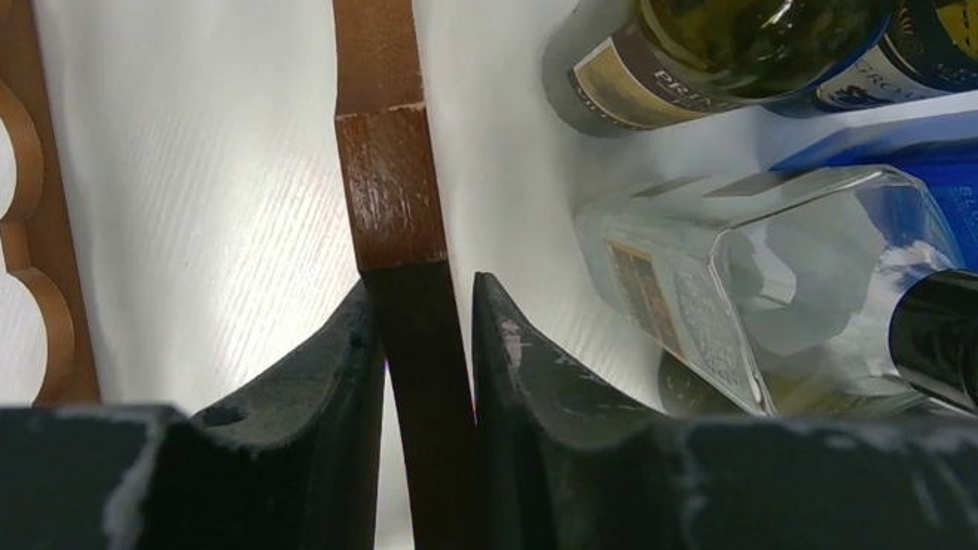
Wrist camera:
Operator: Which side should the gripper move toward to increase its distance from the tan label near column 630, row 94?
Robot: left
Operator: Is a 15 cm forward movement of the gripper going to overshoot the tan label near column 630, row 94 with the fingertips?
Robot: Yep.
